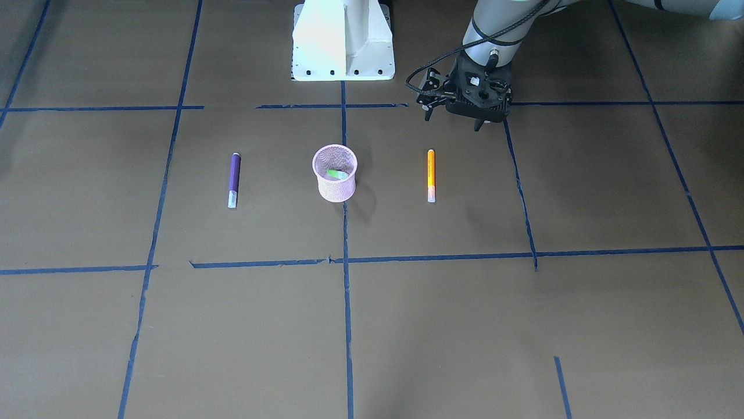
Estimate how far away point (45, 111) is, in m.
0.95
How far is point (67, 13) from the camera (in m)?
1.08
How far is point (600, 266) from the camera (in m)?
0.85
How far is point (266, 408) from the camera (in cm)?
71.9
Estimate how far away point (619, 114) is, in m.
1.02
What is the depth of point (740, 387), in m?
0.76
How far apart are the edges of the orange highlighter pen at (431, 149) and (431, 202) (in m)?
0.13
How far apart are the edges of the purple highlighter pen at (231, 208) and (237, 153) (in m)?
0.13
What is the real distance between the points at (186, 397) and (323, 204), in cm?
44.7
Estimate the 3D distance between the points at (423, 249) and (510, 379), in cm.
29.4
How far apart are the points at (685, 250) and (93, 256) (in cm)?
125.3
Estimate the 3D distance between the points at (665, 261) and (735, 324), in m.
0.17
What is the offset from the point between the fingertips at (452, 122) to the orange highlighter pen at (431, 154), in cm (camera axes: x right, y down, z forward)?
-0.6, 2.6, 21.9
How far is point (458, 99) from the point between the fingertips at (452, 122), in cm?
17.9
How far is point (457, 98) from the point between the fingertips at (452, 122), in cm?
18.0
